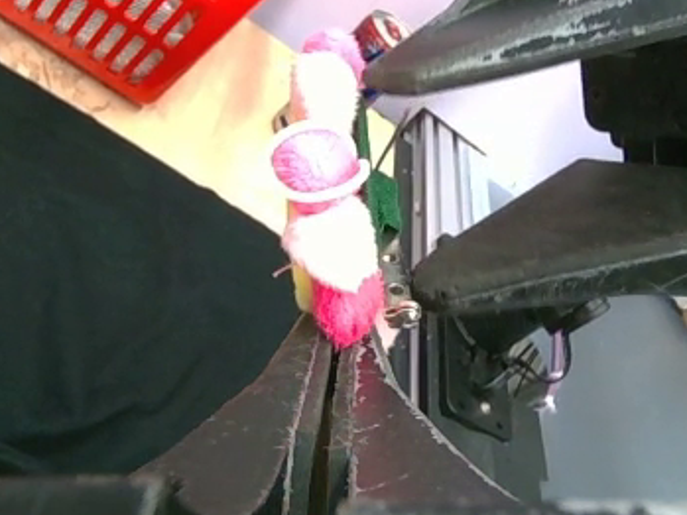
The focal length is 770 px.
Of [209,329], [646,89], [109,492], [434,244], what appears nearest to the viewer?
[109,492]

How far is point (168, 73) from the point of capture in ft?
1.738

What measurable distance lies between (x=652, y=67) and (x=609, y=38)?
0.061 m

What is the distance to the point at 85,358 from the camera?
41.3 centimetres

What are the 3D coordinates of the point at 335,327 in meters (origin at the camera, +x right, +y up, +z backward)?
(-0.001, -0.011, -0.127)

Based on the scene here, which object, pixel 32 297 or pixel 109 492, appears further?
pixel 32 297

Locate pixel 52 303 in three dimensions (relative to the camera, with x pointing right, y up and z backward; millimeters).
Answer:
(-156, -24, -421)

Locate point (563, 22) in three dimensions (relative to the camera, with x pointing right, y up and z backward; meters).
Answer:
(0.037, 0.039, -0.123)

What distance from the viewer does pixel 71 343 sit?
0.413m

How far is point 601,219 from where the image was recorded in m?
0.155

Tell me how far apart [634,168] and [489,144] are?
731mm

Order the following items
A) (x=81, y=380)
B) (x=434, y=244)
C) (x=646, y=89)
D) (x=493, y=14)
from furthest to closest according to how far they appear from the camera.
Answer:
(x=434, y=244) → (x=81, y=380) → (x=646, y=89) → (x=493, y=14)

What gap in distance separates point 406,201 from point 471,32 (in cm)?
62.7

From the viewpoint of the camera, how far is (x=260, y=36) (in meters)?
0.736

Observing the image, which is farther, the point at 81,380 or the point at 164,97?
the point at 164,97

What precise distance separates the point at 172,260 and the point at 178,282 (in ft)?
0.057

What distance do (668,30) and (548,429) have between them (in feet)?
1.918

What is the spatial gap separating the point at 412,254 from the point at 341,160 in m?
0.571

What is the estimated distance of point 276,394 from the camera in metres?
0.103

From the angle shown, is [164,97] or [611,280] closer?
[611,280]

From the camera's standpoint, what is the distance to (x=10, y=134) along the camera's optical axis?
47.0 cm

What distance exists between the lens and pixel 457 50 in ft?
0.402

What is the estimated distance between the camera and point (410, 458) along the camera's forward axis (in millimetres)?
82
